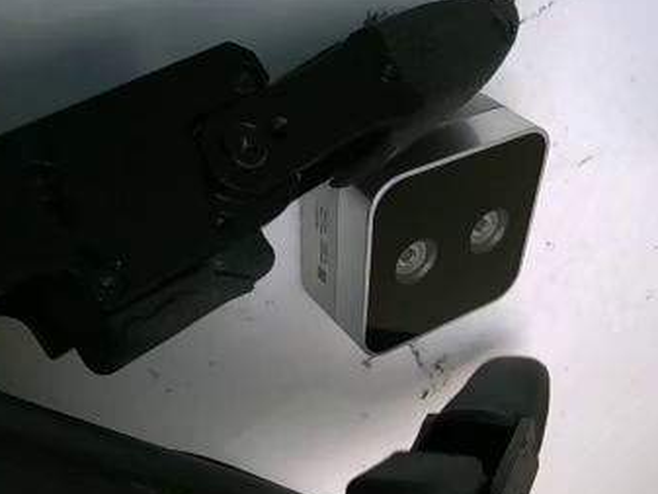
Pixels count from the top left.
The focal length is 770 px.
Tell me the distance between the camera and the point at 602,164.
19.8 centimetres.
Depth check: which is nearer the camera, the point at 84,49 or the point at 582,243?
The point at 84,49.
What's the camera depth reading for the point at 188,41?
12.1 centimetres.
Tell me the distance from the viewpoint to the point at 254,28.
12.6 centimetres.
